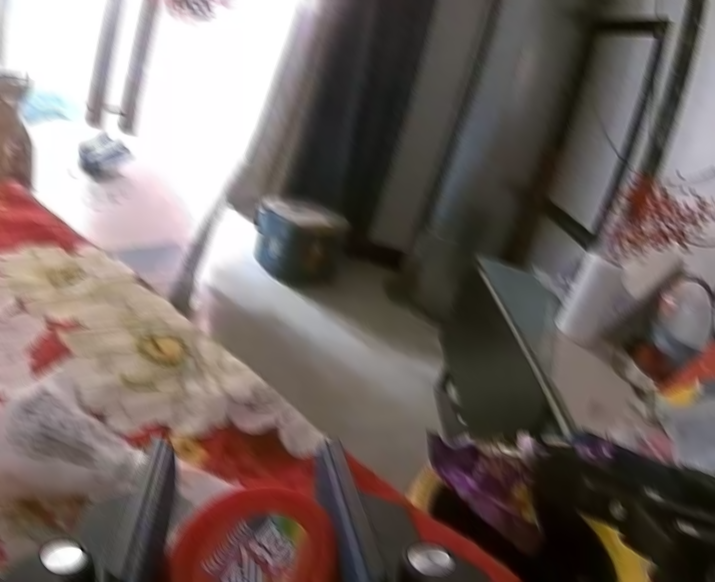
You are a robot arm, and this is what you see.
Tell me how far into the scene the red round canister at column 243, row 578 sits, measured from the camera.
roughly 0.3 feet
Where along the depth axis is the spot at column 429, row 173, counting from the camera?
roughly 7.3 feet
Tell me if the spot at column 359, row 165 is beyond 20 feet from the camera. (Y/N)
N
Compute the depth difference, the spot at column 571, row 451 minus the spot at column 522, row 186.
roughly -5.8 feet
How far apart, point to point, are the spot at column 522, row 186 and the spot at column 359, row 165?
roughly 2.1 feet
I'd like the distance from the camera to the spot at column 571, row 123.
roughly 6.3 feet
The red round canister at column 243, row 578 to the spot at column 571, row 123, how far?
roughly 7.1 feet
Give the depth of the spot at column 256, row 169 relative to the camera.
roughly 7.0 feet
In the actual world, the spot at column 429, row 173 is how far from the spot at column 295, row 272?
roughly 2.4 feet
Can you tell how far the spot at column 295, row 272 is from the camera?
roughly 6.5 feet
